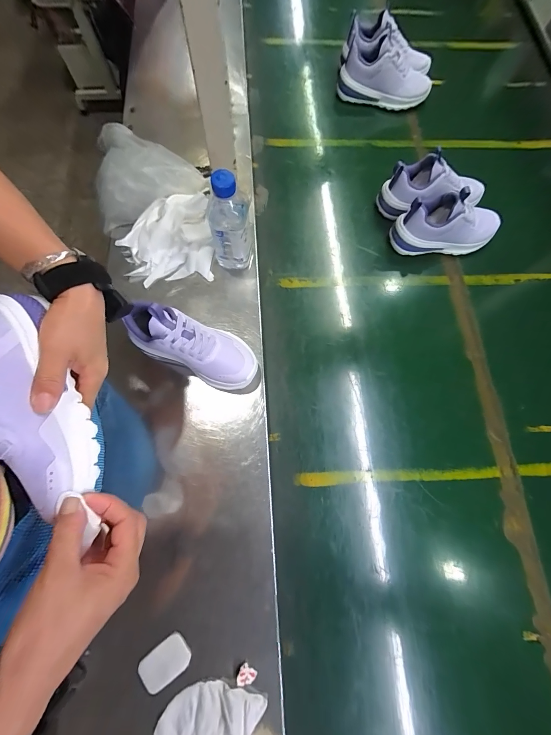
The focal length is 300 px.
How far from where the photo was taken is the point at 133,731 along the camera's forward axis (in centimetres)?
35.4

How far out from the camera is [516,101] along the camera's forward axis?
2.605 feet

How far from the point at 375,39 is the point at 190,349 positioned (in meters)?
0.78

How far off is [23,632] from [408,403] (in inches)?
20.04

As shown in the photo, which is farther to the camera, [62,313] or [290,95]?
[290,95]

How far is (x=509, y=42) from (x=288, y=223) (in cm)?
80.0

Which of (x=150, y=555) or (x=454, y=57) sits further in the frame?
(x=454, y=57)

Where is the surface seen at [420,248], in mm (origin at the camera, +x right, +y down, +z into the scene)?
(278, -226, 568)

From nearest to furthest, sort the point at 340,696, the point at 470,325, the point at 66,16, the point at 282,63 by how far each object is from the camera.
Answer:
1. the point at 340,696
2. the point at 470,325
3. the point at 282,63
4. the point at 66,16

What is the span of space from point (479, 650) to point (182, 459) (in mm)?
484

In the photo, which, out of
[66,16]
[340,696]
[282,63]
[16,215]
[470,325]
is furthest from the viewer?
[66,16]

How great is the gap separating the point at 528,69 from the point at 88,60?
1712 millimetres

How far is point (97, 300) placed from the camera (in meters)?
0.28

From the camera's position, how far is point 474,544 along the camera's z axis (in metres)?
0.44

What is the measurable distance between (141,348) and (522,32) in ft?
3.88

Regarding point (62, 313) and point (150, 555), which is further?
point (150, 555)

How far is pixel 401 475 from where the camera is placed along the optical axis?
46.8cm

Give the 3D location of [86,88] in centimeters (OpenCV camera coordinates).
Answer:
(-91.8, -135.2, 144.2)

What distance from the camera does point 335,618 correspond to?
1.378 feet

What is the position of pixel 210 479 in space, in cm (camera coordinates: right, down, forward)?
(-9.6, 16.3, 43.5)

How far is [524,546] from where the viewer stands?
44.6 centimetres

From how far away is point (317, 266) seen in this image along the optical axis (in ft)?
1.86

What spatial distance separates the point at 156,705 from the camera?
14.14 inches
